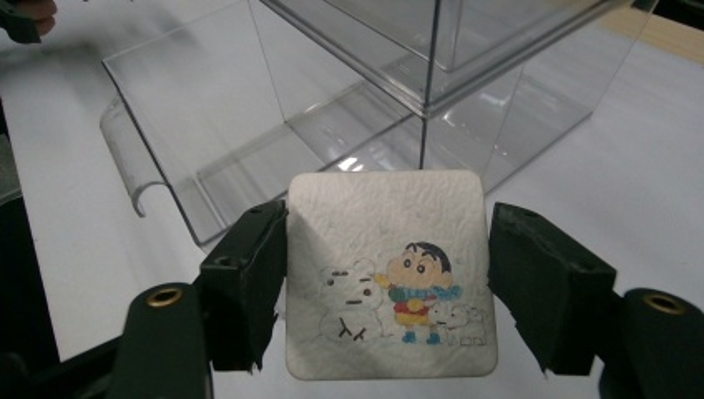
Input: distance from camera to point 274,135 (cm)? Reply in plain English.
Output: Point 274,135 lies at roughly 29.4 cm from the camera.
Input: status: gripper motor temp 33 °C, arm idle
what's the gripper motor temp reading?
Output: 33 °C
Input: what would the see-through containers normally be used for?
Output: Storing or displaying items
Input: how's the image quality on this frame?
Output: A bit soft and grainy with dim lighting, but the main objects are still readable.
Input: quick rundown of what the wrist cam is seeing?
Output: The black gripper jaws are on either side of a pale square piece with rounded corners, printed with a cartoon boy and a snowman. Behind it are clear plastic containers on a white tabletop. Part of a person's hand shows at the top left.
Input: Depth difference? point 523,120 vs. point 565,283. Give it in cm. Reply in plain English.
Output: From the viewpoint, point 523,120 is farther than point 565,283 by approximately 21.3 cm.
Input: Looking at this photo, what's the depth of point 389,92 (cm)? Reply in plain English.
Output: In this image, the depth of point 389,92 is roughly 14.2 cm.
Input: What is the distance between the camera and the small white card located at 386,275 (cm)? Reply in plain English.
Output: From where the picture was taken, the small white card located at 386,275 is about 9.4 cm away.
